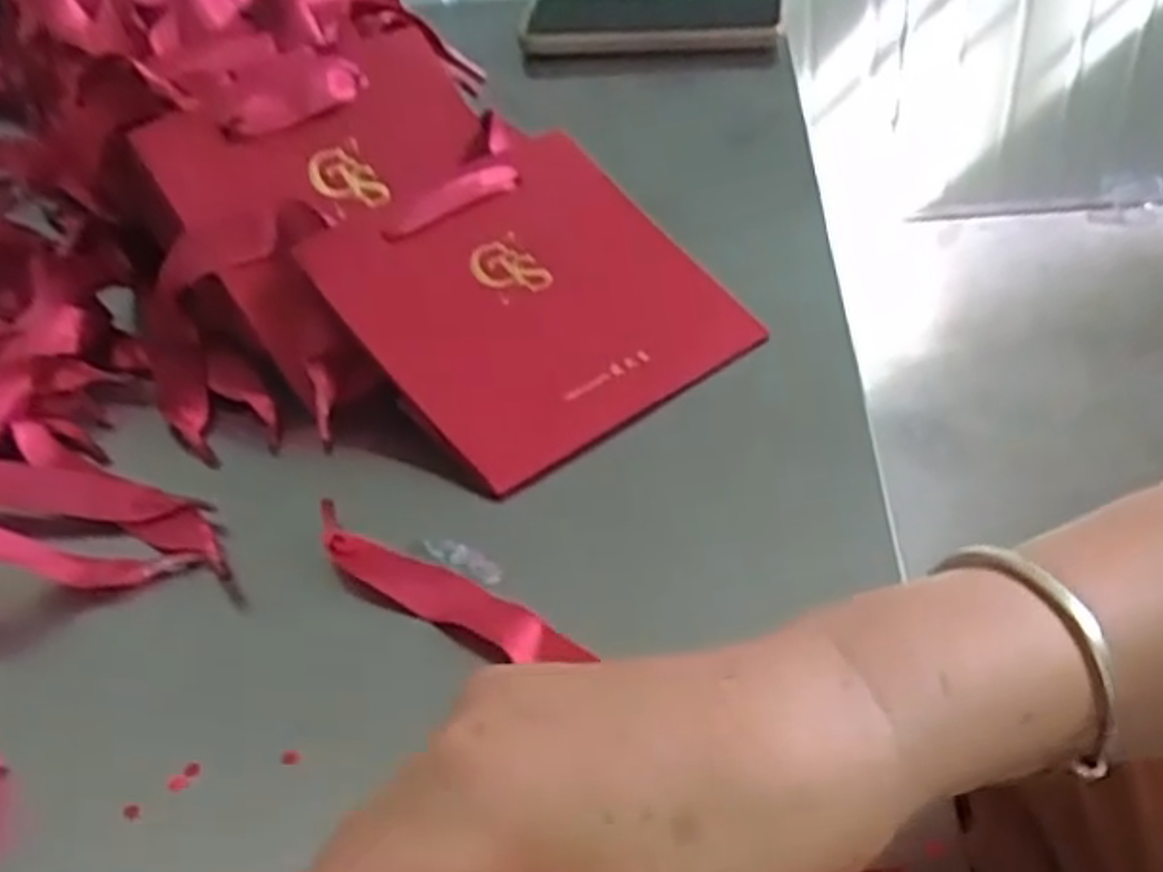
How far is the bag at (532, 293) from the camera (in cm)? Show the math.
Opposite edges: (300, 248), (766, 335)
Physical span ≈ 19.4 cm
Span in the image = sqrt((766 - 300)^2 + (335 - 248)^2) = 474 px
Focal length ≈ 1080 px
Distance from the camera = focal length * physical span / span in the image = 1080 * 19.4 / 474 = 44.2 cm
